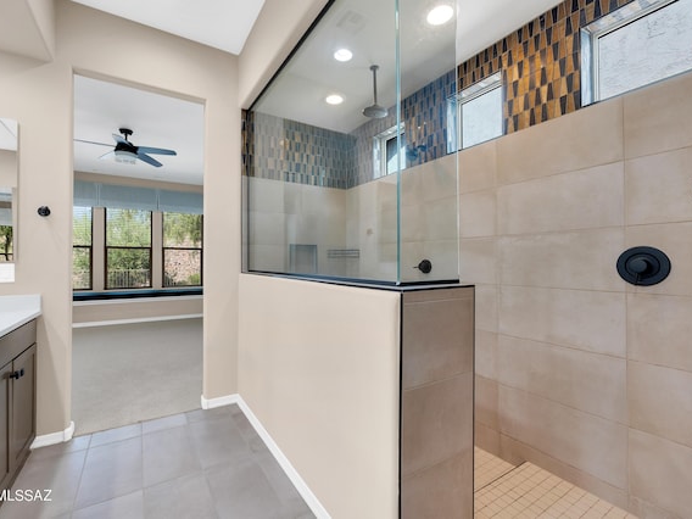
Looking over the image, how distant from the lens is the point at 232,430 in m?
2.36

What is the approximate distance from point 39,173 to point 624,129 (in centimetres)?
353

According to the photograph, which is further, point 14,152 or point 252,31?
point 252,31

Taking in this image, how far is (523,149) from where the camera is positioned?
221cm

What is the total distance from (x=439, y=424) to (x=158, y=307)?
6.75m

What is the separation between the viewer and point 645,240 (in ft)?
5.51

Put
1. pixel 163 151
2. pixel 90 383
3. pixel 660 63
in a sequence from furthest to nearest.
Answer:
1. pixel 163 151
2. pixel 90 383
3. pixel 660 63

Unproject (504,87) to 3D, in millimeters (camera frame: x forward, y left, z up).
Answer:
(2386, -1138, 1239)

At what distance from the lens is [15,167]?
206 centimetres

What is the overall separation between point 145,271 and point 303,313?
648 cm

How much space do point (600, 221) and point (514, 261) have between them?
0.54 metres

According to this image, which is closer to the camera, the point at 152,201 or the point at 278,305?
the point at 278,305

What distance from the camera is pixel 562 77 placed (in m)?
2.06

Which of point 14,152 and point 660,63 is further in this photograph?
point 14,152

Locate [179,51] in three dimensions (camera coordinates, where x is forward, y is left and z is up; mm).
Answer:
(2595, 1349, 1677)

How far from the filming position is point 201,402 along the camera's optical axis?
2.75 metres

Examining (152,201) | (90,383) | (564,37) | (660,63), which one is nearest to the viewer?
(660,63)

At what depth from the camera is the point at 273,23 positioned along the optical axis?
7.09 feet

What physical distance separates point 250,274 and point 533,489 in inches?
91.2

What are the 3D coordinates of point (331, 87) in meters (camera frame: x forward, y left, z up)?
(2.16, 0.10, 1.14)

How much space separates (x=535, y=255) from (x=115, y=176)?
7.11 metres

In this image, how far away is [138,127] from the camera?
418 cm

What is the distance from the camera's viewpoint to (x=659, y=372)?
1.63 metres
